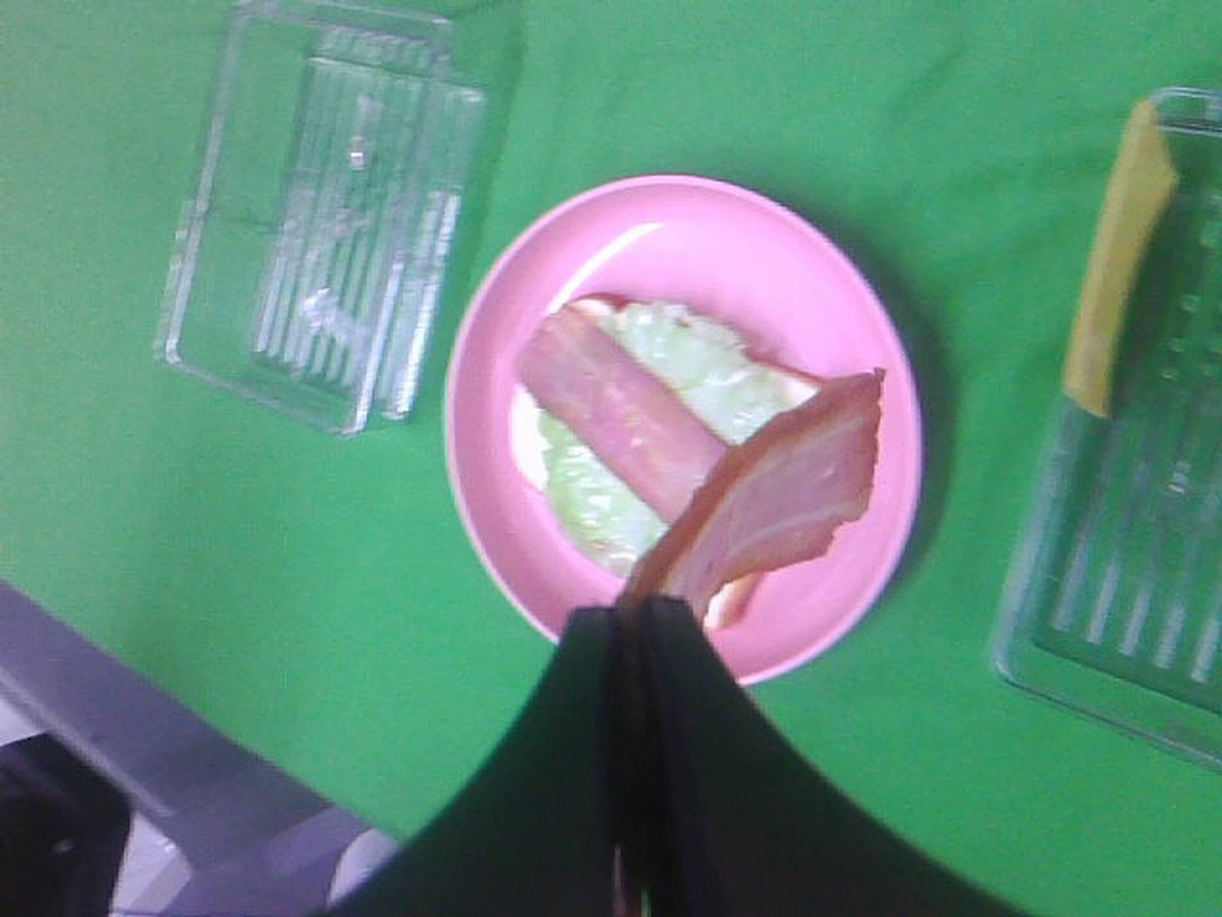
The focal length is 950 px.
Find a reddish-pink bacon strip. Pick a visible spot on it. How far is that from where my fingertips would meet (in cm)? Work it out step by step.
Where the fingertips would meet: pixel (612, 672), depth ≈ 12.0 cm
Reddish-pink bacon strip: pixel (579, 373), depth ≈ 40.3 cm
Forward = object depth - fingertip depth = 40.3 - 12.0 = 28.3 cm
Right of the fingertips ≈ -1.4 cm
Down from the fingertips ≈ -5.3 cm
Straight-line distance = sqrt(forward^2 + right^2 + down^2) = sqrt(28.3^2 + (-1.4)^2 + (-5.3)^2) = 28.8 cm
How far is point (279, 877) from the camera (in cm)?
108.9
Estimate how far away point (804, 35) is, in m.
0.389
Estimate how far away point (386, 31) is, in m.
0.484
